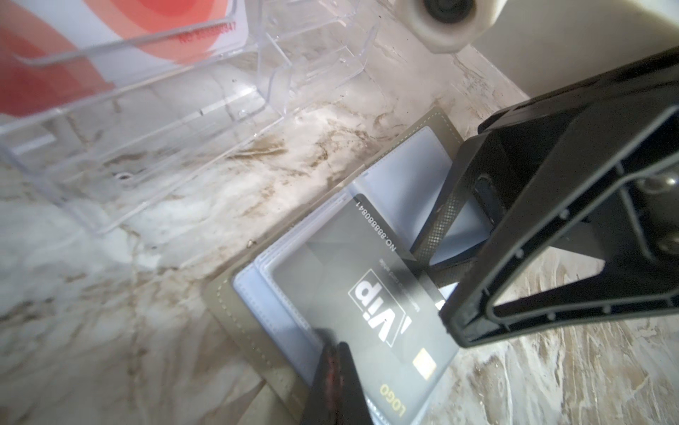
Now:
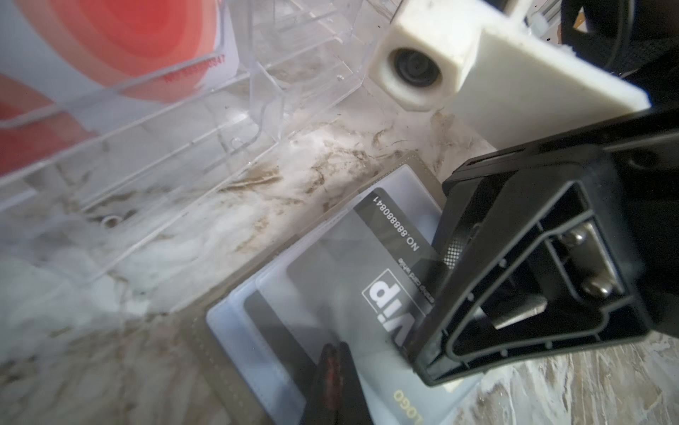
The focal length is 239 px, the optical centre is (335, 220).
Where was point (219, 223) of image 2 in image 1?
[227, 188]
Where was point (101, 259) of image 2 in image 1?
[114, 213]
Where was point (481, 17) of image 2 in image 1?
out of view
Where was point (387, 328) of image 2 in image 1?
moved
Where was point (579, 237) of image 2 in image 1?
moved
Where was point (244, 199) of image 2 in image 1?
[251, 167]
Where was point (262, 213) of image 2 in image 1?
[268, 182]
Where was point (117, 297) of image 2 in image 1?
[129, 250]
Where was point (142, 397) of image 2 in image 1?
[154, 343]
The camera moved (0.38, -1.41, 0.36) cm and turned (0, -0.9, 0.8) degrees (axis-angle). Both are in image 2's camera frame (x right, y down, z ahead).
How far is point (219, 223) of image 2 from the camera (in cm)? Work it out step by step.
Match in image 1: (227, 188)
Lens distortion: small
Corrected for the turn = (227, 188) rotated by (0, 0.9, -0.8) degrees = (231, 190)
Disparity in y = 190 - 223 = -33 px
Pixels from centre = 190 - 220 = -30 px
Depth = (focal length * move down - pixels from centre * move ahead) / disparity = (239 * (-1.41) - (-30) * 0.36) / (-33) = (-336.99 - (-10.8)) / (-33) = -326.19 / (-33) = 9.9 cm
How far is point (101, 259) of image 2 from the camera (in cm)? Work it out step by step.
Match in image 1: (114, 213)
Lens distortion: small
Corrected for the turn = (114, 213) rotated by (0, 0.9, -0.8) degrees = (121, 216)
Disparity in y = 216 - 259 = -43 px
Pixels from centre = 216 - 220 = -4 px
Depth = (focal length * move down - pixels from centre * move ahead) / disparity = (239 * (-1.41) - (-4) * 0.36) / (-43) = (-336.99 - (-1.44)) / (-43) = -335.55 / (-43) = 7.8 cm
